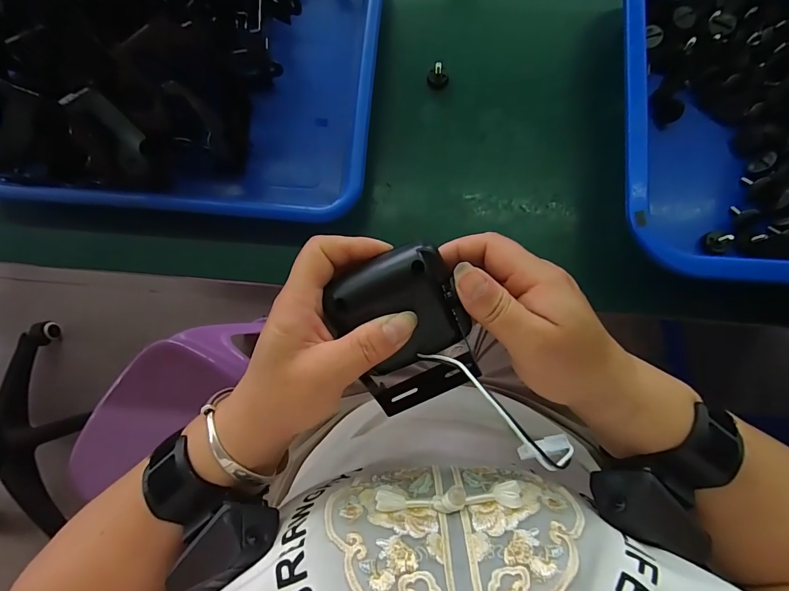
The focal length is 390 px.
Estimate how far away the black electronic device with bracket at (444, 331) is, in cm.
21.2
